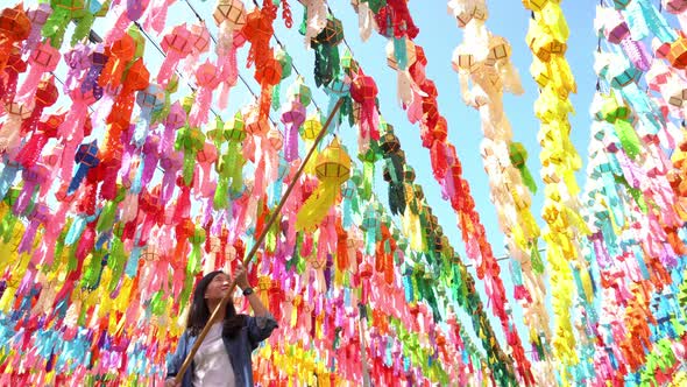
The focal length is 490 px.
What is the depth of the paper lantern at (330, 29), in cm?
285.4
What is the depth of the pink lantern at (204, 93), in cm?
293.0
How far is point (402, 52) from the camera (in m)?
2.666
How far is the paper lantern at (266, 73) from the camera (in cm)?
282.0
